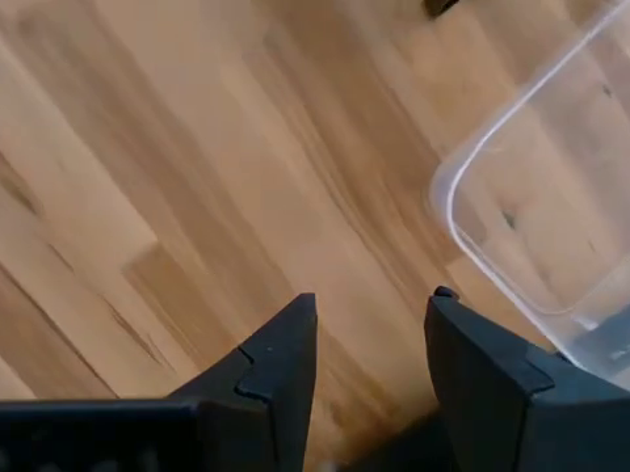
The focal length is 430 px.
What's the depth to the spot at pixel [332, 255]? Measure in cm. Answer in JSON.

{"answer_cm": 26.2}

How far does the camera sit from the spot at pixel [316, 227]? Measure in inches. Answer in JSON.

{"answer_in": 10.2}

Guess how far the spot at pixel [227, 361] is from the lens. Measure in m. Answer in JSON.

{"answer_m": 0.069}

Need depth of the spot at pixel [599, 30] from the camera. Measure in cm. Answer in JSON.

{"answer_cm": 23.4}

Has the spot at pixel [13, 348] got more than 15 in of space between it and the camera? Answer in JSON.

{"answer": false}

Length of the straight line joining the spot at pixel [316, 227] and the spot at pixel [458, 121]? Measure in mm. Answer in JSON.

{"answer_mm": 104}

